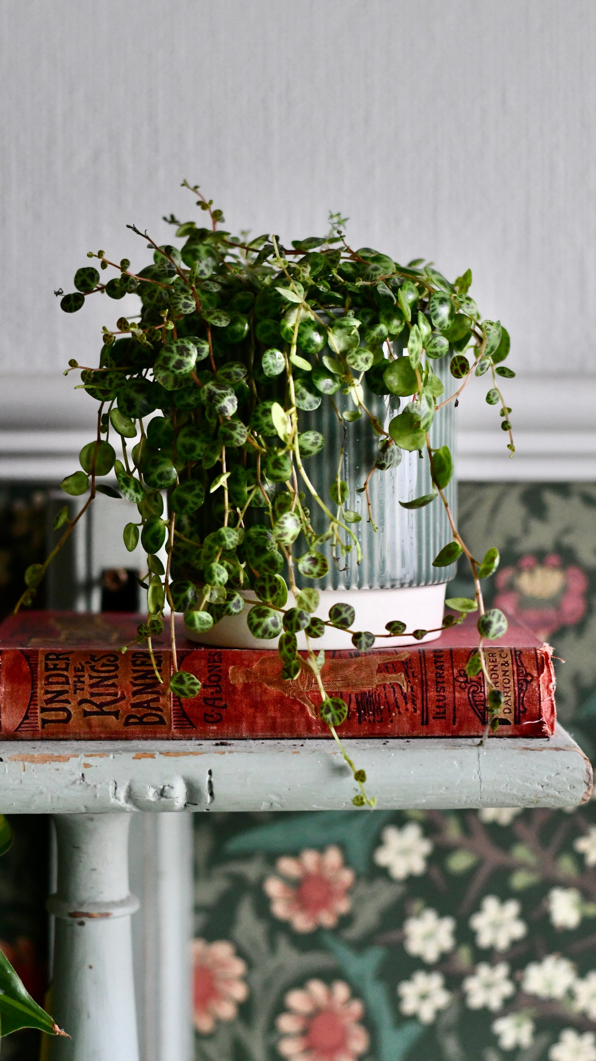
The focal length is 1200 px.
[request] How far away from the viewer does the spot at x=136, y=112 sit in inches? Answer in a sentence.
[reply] The depth is 23.7 in.
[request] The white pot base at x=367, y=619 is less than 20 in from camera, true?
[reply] yes
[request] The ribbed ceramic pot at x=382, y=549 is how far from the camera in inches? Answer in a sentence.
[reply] I'd estimate 16.9 in.
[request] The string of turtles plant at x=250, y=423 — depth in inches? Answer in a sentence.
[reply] It's 16.0 in away.
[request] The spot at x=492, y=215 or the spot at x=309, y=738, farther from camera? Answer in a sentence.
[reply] The spot at x=492, y=215 is farther.
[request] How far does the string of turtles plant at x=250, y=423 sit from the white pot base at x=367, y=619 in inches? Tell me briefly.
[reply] Looks like 3.3 in.
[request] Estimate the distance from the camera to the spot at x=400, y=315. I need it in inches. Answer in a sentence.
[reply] The spot at x=400, y=315 sits about 16.2 in away.
